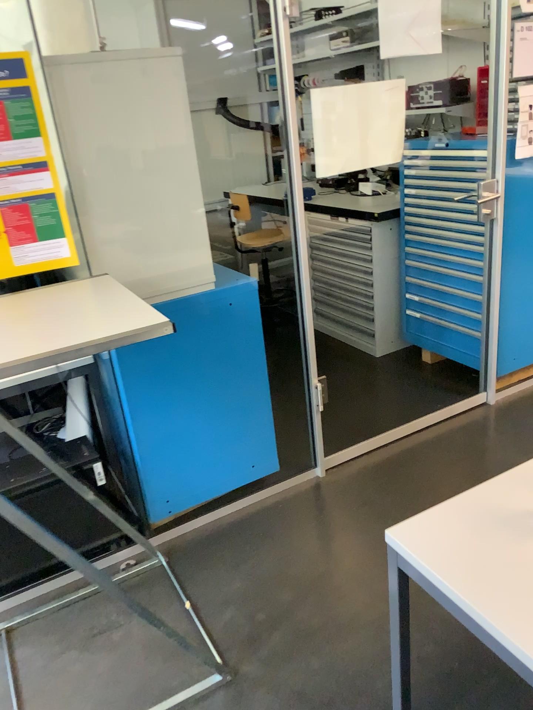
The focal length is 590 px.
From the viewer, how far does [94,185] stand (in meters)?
1.85

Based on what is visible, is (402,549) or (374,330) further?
(374,330)

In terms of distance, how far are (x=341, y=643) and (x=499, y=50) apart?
2.31 m

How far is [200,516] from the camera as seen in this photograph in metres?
2.37

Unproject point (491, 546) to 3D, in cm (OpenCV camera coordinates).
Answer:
(40, 36, 105)

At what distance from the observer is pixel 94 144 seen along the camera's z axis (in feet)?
5.94

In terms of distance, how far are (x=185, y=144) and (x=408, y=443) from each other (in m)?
1.66

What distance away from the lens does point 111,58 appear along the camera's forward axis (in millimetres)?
1769

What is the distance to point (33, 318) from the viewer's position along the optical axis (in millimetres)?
1436

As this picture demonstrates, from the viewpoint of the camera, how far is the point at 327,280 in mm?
3861

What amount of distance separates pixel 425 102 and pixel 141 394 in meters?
2.58

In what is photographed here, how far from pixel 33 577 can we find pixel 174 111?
1.68m

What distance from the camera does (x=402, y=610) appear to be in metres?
1.26

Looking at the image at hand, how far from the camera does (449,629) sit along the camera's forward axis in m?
1.73

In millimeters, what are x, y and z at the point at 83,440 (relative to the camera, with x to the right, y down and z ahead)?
(-783, 404, 2539)

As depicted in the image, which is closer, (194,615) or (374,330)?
(194,615)

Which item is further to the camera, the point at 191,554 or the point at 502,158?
the point at 502,158

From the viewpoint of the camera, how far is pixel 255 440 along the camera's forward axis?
244 cm

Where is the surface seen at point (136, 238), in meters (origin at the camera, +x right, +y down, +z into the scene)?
(-0.43, -0.36, 1.96)

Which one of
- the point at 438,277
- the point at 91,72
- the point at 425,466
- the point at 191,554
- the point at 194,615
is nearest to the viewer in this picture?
the point at 91,72

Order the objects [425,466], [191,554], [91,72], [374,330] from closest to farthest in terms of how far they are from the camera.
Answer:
[91,72], [191,554], [425,466], [374,330]

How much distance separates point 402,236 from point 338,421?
48.6 inches

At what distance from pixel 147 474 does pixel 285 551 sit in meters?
0.59
